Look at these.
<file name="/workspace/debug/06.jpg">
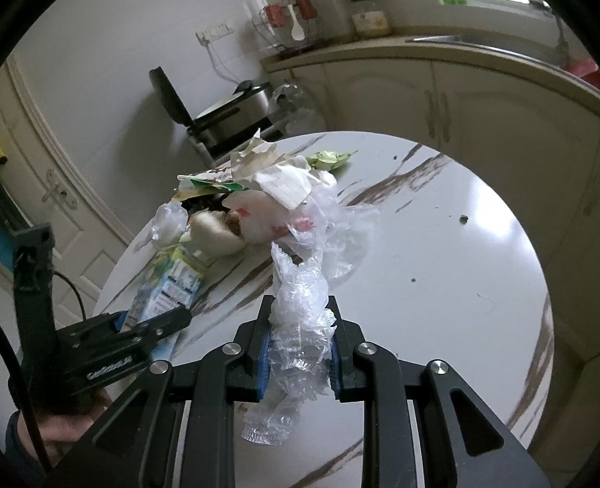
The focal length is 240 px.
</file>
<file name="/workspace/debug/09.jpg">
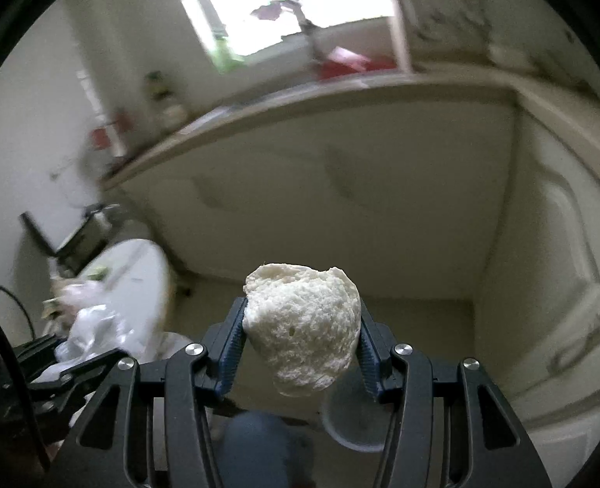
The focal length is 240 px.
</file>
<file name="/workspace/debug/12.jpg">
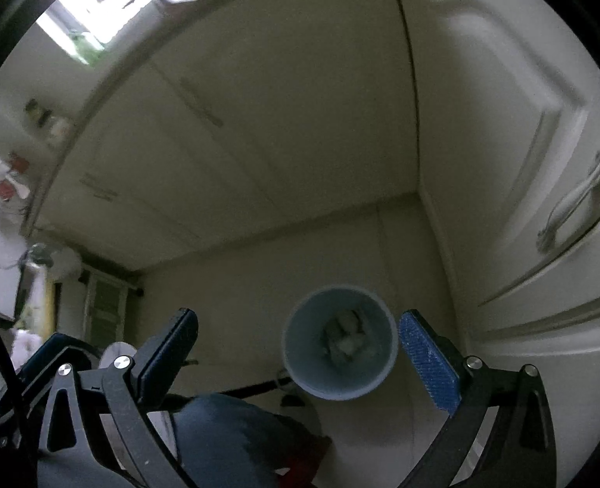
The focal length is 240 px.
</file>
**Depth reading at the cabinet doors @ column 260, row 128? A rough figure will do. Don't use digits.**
forty-six centimetres

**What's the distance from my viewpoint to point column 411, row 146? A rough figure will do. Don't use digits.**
fifty-two centimetres

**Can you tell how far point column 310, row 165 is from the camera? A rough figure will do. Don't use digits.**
fifty-seven centimetres

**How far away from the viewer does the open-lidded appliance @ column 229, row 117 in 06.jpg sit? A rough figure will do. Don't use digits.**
seventy-five centimetres

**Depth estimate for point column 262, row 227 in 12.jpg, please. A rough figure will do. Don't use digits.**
eighty-one centimetres

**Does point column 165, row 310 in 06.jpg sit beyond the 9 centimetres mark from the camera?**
yep

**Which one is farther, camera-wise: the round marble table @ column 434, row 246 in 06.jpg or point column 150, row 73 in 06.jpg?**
point column 150, row 73 in 06.jpg

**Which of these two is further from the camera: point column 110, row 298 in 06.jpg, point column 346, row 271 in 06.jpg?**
point column 110, row 298 in 06.jpg

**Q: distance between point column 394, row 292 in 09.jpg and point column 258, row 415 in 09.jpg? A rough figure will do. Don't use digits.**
sixty-three centimetres

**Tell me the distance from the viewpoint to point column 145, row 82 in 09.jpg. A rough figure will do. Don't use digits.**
ninety-one centimetres

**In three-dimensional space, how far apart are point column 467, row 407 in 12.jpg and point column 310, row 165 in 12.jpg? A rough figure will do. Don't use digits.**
fifty-eight centimetres

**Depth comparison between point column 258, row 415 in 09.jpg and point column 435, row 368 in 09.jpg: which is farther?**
point column 258, row 415 in 09.jpg

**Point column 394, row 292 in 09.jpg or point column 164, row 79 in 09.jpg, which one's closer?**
point column 394, row 292 in 09.jpg

